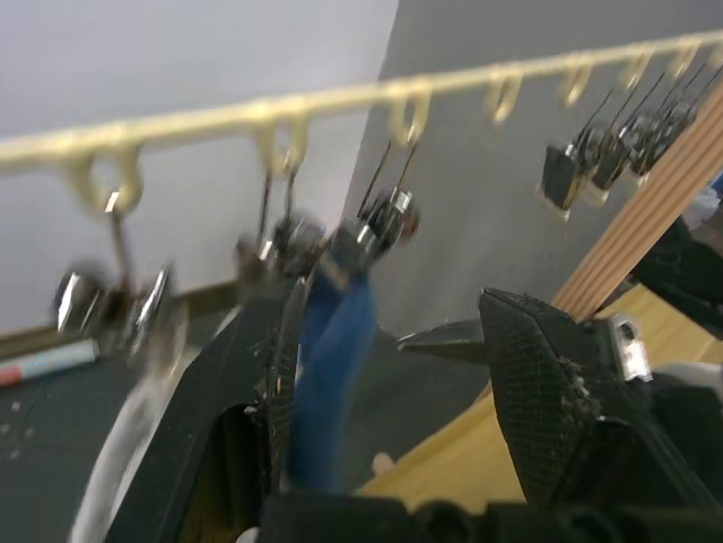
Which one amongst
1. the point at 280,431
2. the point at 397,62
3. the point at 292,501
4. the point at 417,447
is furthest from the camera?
the point at 397,62

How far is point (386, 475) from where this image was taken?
0.282m

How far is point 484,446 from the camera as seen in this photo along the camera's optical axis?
309mm

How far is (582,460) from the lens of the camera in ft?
0.212

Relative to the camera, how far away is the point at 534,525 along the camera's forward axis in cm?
4.9

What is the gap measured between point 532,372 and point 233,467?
5.1 cm

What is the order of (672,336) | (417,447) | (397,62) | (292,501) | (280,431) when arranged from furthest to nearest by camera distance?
1. (397,62)
2. (672,336)
3. (417,447)
4. (280,431)
5. (292,501)

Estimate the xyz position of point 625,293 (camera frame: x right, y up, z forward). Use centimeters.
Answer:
(28.6, -2.3, 47.9)

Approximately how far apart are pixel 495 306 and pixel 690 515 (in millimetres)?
52

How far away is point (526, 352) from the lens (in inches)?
3.15

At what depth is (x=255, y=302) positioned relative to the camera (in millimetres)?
85

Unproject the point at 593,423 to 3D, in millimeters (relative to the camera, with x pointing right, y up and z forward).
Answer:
(33, -21, 62)

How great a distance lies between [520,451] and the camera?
8.0 centimetres

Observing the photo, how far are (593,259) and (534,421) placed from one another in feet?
1.569

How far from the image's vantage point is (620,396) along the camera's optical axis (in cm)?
6.6

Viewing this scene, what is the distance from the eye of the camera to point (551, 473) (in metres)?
0.069

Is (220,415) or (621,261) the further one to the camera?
(621,261)

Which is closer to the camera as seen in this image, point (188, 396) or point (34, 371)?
point (188, 396)

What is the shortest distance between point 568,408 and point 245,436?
0.158ft

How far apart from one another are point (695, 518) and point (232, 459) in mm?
59

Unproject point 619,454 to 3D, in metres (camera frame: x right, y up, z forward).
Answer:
(0.037, -0.026, 0.063)

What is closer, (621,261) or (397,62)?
(621,261)
